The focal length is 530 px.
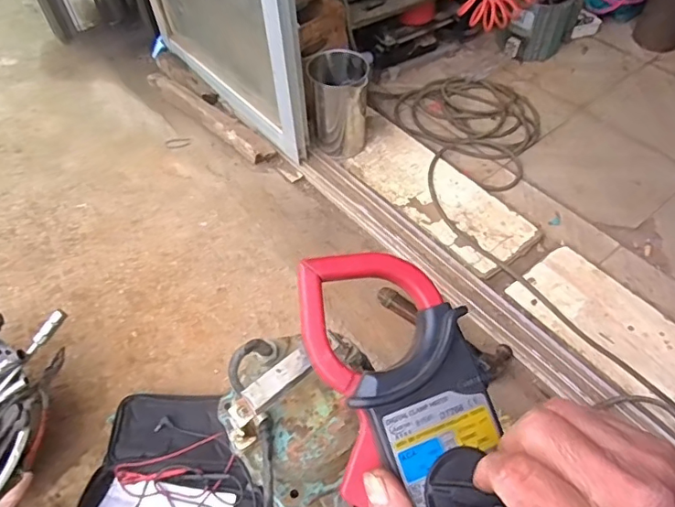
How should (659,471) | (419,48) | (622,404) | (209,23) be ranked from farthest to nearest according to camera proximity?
1. (419,48)
2. (209,23)
3. (622,404)
4. (659,471)

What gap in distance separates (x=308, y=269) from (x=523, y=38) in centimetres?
160.8

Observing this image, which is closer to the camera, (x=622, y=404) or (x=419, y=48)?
(x=622, y=404)

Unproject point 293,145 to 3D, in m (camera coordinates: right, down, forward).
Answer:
(-0.106, -0.260, 1.260)

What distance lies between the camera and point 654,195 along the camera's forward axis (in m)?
1.31

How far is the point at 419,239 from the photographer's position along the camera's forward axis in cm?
115.4

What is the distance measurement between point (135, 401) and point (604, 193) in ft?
3.80

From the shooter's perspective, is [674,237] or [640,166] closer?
[674,237]

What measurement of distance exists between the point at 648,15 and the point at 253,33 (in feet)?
4.74

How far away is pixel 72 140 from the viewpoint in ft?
4.20

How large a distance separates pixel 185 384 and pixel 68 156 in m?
0.69

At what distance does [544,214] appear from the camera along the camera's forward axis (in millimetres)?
1251

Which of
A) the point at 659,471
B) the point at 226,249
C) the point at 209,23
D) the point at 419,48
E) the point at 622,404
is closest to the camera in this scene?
the point at 659,471

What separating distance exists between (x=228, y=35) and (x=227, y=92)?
0.16 meters

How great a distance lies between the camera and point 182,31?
59.60 inches

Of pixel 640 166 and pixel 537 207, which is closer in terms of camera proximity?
pixel 537 207

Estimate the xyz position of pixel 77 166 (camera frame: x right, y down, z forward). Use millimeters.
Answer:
(-606, -203, 1224)

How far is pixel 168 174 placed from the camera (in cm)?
119.0

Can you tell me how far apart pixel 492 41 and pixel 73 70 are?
4.270 feet

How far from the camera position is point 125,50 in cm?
155.0

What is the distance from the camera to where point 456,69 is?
1595 mm

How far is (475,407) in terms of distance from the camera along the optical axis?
0.949ft

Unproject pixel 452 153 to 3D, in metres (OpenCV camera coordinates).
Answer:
(0.300, -0.261, 1.372)
